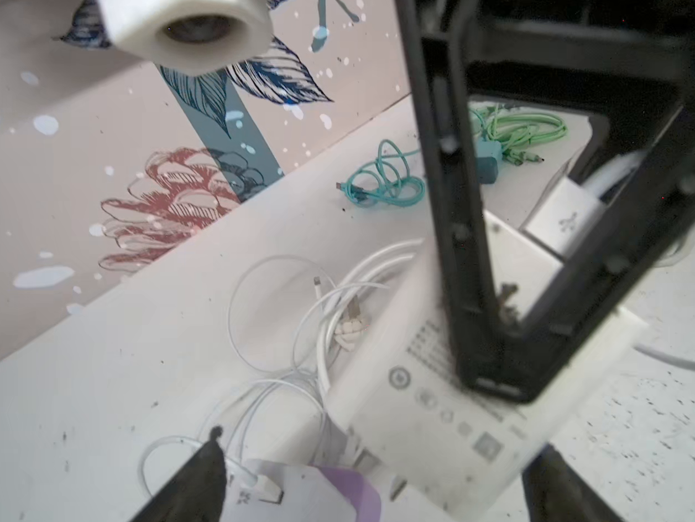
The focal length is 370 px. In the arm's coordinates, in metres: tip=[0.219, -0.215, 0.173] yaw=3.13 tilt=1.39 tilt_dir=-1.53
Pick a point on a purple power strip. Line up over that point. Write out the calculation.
Purple power strip: at (359, 521)
Going straight down, the gripper lands at: (366, 457)
Offset right in the image: about -0.048 m
Offset up in the image: about 0.032 m, ignoring height (the point only appears below the landing spot because of the viewpoint)
Image right, in the arm's axes = (cos(yaw), sin(yaw)) = (cos(3.13), sin(3.13)) = (-1.000, 0.012)
Image up, in the arm's axes = (-sin(yaw), cos(yaw)) = (-0.012, -1.000)
Move = offset right * image right + offset up * image up = -0.048 * (-1.000, 0.012) + 0.032 * (-0.012, -1.000) = (0.048, -0.033) m
New position = tip + move = (0.219, -0.215) + (0.048, -0.033) = (0.267, -0.248) m
Length of the move = sqrt(0.048^2 + (-0.033)^2) = 0.058 m
Lined up before the move (within 0.02 m)? 0.058 >= 0.02, so no
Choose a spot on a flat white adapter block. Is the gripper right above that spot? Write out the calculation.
Flat white adapter block: at (450, 423)
Going straight down, the gripper lands at: (366, 457)
Offset right in the image: about 0.023 m
Offset up in the image: about -0.002 m
Image right, in the arm's axes = (cos(yaw), sin(yaw)) = (cos(3.13), sin(3.13)) = (-1.000, 0.012)
Image up, in the arm's axes = (-sin(yaw), cos(yaw)) = (-0.012, -1.000)
Move = offset right * image right + offset up * image up = 0.023 * (-1.000, 0.012) + (-0.002) * (-0.012, -1.000) = (-0.023, 0.002) m
New position = tip + move = (0.219, -0.215) + (-0.023, 0.002) = (0.196, -0.213) m
Length of the move = sqrt((-0.023)^2 + 0.002^2) = 0.023 m
Lined up (within 0.02 m)? 0.023 >= 0.02, so no
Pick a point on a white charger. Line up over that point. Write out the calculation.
White charger: at (295, 497)
Going straight down, the gripper lands at: (366, 457)
Offset right in the image: about -0.062 m
Offset up in the image: about 0.028 m, ignoring height (the point only appears below the landing spot because of the viewpoint)
Image right, in the arm's axes = (cos(yaw), sin(yaw)) = (cos(3.13), sin(3.13)) = (-1.000, 0.012)
Image up, in the arm's axes = (-sin(yaw), cos(yaw)) = (-0.012, -1.000)
Move = offset right * image right + offset up * image up = -0.062 * (-1.000, 0.012) + 0.028 * (-0.012, -1.000) = (0.062, -0.029) m
New position = tip + move = (0.219, -0.215) + (0.062, -0.029) = (0.281, -0.244) m
Length of the move = sqrt(0.062^2 + (-0.029)^2) = 0.068 m
Lined up before the move (within 0.02 m)? 0.068 >= 0.02, so no
